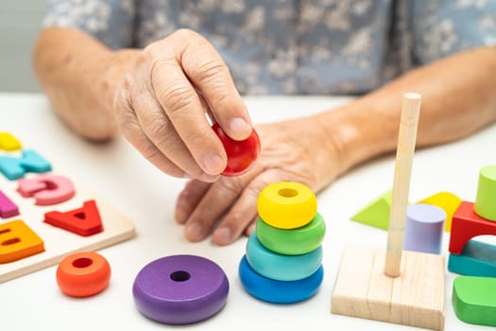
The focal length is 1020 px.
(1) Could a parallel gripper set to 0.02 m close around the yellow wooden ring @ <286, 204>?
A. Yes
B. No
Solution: B
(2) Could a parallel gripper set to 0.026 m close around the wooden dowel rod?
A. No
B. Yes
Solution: B
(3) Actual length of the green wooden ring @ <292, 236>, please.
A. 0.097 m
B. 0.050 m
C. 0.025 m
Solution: B
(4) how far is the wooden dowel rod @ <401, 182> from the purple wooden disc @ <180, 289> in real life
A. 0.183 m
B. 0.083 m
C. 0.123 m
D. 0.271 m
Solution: A
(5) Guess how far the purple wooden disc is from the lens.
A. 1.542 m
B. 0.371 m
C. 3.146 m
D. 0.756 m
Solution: D
